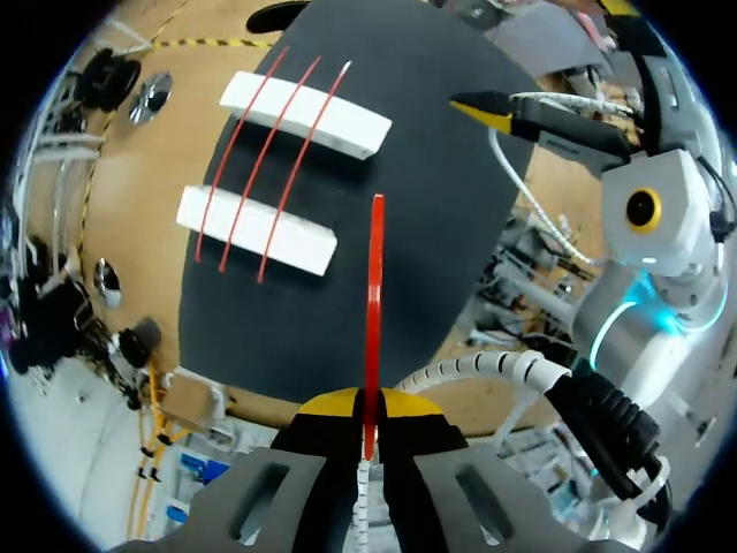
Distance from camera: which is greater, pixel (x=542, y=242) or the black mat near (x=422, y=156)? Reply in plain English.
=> That's pixel (x=542, y=242).
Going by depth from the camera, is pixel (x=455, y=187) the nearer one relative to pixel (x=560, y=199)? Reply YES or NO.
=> YES
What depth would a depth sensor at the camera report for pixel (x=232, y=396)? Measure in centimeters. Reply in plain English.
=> It's 149.2 centimeters away.
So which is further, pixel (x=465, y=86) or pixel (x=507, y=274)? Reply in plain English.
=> I'd go with pixel (x=507, y=274).
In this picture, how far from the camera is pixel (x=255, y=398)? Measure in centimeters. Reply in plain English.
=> Around 154.3 centimeters.
